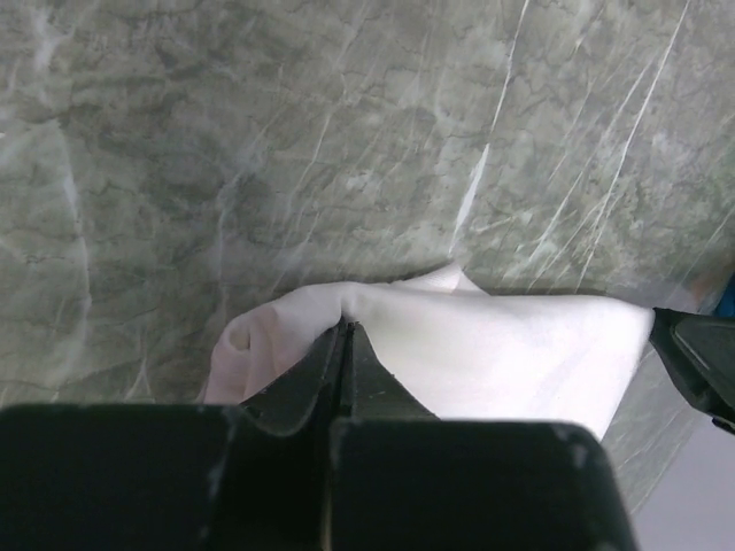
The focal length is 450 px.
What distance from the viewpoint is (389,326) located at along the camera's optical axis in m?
0.159

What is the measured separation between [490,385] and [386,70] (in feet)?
0.452

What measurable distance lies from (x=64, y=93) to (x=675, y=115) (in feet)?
0.856

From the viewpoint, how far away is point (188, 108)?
104mm

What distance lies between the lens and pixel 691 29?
0.660ft

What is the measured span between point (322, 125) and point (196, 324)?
6.6 centimetres

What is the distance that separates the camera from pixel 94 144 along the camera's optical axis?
97 millimetres

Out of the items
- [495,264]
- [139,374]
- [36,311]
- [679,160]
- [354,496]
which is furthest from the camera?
[679,160]

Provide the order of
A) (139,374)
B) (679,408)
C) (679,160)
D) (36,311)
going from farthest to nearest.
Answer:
(679,408) → (679,160) → (139,374) → (36,311)

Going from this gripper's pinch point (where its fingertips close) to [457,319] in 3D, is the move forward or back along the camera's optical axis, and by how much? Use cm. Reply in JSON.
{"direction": "forward", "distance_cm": 2.1}

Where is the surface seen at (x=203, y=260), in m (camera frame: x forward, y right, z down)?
(0.122, -0.044, -0.005)

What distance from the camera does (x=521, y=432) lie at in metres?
0.033

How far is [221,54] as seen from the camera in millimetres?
102

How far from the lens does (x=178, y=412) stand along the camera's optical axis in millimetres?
34

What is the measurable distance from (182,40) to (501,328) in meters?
0.150

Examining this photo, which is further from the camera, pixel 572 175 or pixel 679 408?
pixel 679 408

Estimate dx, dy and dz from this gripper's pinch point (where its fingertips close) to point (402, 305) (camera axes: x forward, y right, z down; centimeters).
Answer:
(0.8, 1.9, -0.8)

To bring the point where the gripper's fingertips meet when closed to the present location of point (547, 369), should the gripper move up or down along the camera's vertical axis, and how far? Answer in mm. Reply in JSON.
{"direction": "down", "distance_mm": 28}

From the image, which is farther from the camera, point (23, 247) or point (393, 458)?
point (23, 247)

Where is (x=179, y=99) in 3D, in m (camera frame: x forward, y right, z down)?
(0.102, -0.042, -0.041)

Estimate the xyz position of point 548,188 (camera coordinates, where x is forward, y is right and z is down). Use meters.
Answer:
(0.193, 0.079, -0.039)

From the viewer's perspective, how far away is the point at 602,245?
0.241m

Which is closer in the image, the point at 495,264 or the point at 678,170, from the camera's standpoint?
the point at 495,264

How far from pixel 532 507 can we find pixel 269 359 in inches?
4.56

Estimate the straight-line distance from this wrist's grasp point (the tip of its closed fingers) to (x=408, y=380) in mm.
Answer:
39

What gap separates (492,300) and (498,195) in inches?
1.69

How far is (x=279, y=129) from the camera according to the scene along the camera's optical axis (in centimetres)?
11.8
